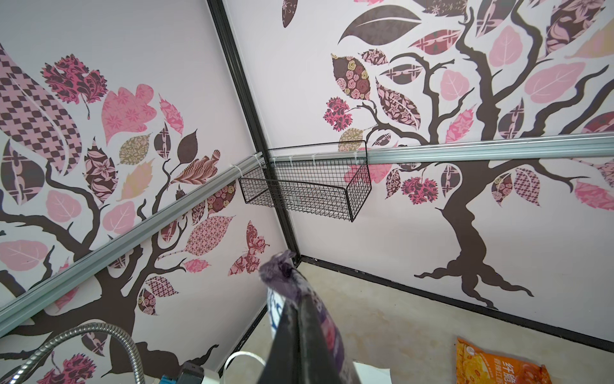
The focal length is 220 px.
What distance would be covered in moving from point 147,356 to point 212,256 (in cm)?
24.8

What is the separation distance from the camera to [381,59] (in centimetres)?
47.5

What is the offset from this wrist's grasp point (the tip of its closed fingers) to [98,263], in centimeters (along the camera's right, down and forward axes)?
(-38.4, 9.8, 32.0)

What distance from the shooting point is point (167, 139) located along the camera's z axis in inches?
21.11

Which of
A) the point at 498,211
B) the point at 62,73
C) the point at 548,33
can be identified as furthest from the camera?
the point at 498,211

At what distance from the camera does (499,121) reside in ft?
1.381

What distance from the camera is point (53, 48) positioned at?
0.384 m

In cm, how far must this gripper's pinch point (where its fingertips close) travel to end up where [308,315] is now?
1.8

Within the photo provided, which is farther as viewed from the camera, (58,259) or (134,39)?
(134,39)

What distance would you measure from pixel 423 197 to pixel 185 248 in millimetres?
648

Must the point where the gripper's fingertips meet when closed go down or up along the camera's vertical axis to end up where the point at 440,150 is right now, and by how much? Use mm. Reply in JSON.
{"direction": "up", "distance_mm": 114}

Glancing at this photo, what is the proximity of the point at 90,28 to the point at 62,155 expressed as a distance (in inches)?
9.42

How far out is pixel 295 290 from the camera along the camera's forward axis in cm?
8.9

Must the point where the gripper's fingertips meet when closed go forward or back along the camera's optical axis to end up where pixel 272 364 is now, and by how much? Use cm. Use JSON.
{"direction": "back", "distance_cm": 3.4}

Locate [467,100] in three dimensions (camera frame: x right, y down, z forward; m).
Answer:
(0.340, -0.153, 0.432)

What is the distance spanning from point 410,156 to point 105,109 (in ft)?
2.197

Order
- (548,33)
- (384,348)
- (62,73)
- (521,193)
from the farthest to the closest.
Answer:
(384,348), (521,193), (62,73), (548,33)

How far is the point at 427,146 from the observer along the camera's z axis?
0.490 metres

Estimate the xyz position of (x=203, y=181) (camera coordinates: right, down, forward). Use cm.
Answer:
(-26.9, -0.1, 61.5)

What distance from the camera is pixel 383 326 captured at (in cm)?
59.3

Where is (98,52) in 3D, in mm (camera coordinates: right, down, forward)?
(-400, -244, 432)

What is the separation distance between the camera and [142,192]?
0.497 m

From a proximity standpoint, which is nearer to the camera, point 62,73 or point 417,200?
point 62,73

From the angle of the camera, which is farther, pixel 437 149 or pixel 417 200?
pixel 417 200

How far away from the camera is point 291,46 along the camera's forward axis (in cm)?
56.9

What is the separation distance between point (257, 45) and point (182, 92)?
24.5 cm

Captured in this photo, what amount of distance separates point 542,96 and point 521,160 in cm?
11.7
